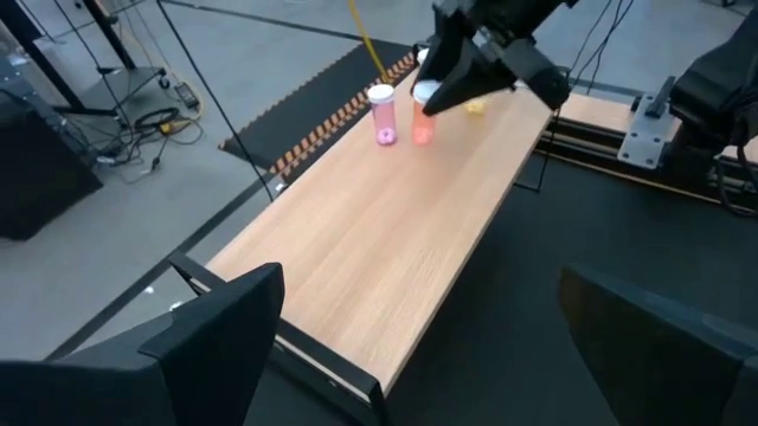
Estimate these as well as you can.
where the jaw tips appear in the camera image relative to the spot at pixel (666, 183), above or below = below
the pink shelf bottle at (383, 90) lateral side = left
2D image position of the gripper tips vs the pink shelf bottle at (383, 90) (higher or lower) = lower
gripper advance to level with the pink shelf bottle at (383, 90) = 12.3 in
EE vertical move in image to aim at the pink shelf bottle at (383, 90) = up
